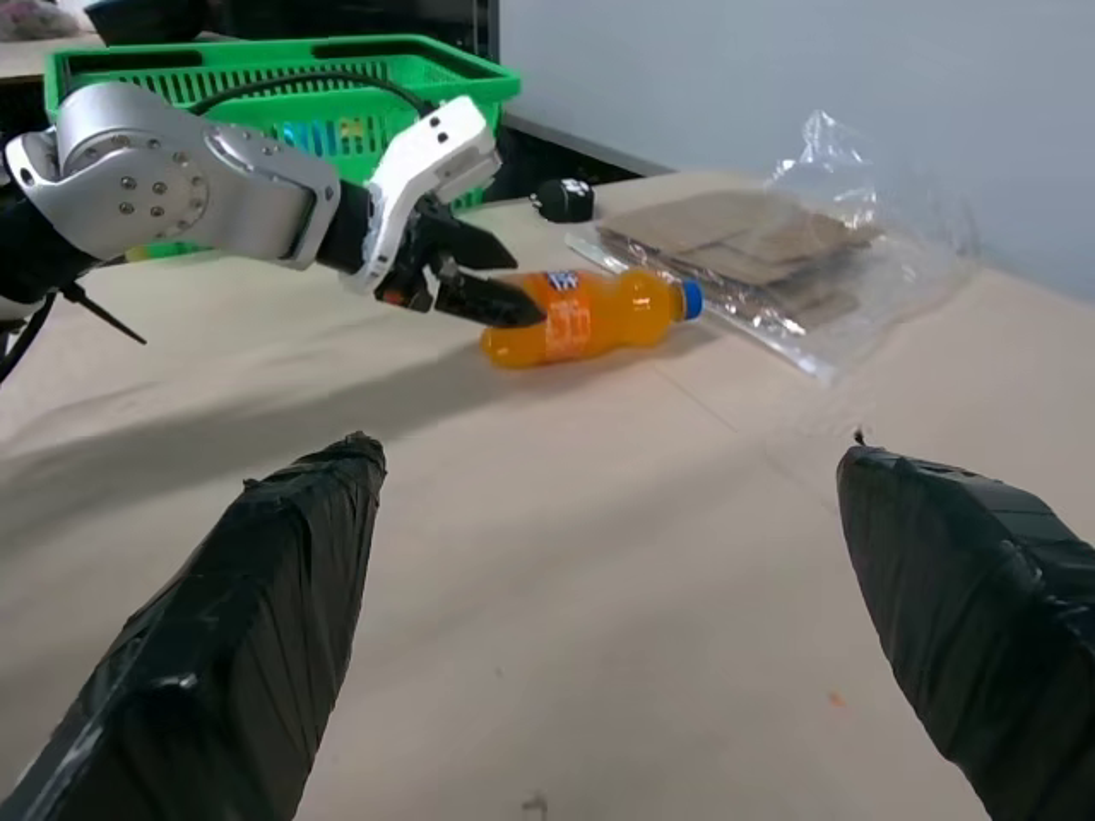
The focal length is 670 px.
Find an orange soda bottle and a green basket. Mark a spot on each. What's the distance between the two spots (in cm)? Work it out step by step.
Orange soda bottle: pixel (594, 312), depth ≈ 43.0 cm
Green basket: pixel (336, 120), depth ≈ 60.2 cm
Difference in the image plane ≈ 29.8 cm
Depth difference = 60.2 − 43.0 = 17.2 cm
Total distance = √(difference in the image plane² + depth difference²) = √(29.8² + 17.2²) = 34.4 cm
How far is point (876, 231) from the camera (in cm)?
55.9
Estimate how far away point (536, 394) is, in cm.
41.9
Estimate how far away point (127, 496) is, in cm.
34.3
